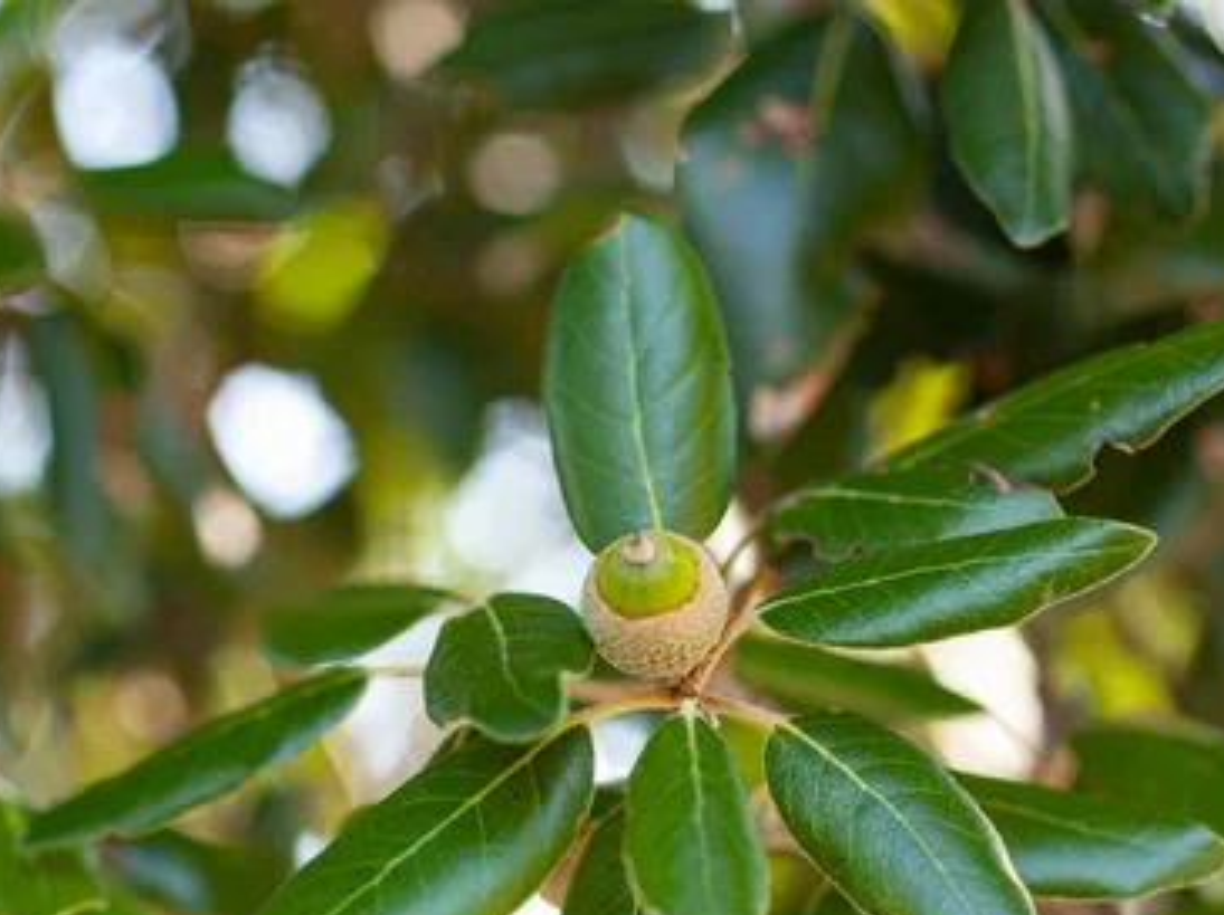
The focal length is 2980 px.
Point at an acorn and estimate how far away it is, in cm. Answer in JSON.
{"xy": [655, 604], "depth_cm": 28.8}
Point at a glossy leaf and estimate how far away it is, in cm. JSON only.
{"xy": [1108, 400], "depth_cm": 31.4}
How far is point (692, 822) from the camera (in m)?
0.276
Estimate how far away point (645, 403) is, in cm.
32.2
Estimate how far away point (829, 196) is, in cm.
38.4
